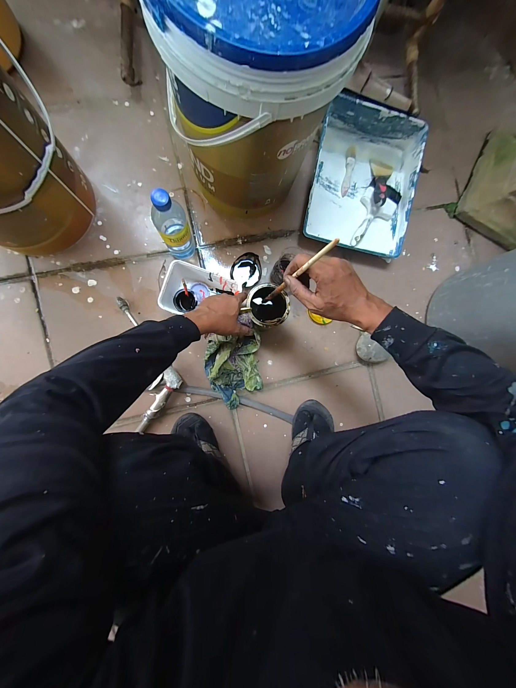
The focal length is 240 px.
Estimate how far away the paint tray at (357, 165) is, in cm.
64.7
